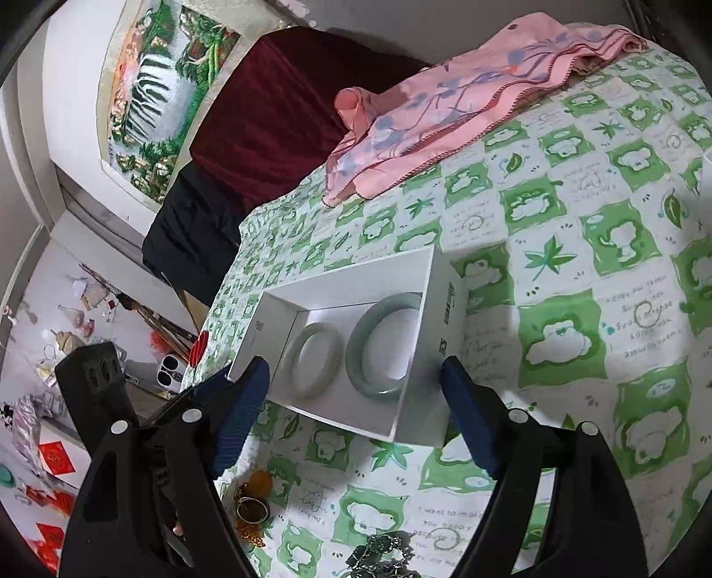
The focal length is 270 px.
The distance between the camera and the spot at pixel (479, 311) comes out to 0.142 meters.
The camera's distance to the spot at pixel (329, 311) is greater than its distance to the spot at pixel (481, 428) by 0.166 meters.
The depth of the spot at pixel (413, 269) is 0.154 meters.
